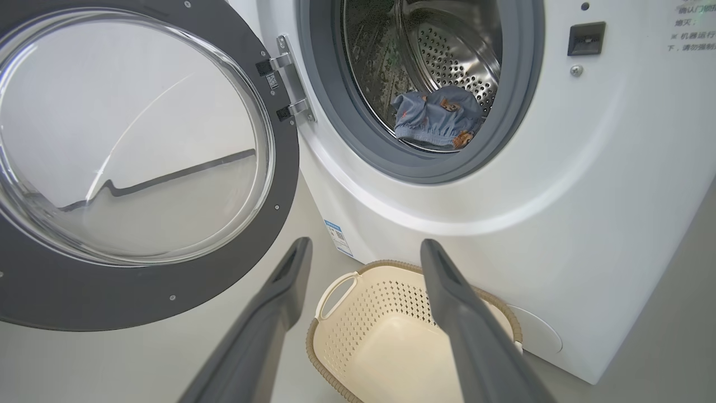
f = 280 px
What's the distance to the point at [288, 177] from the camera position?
~469 mm
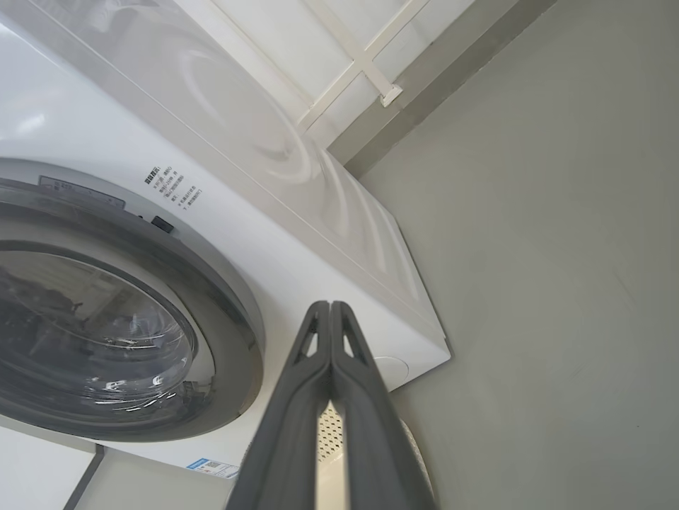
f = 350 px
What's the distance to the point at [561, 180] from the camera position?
~552 mm
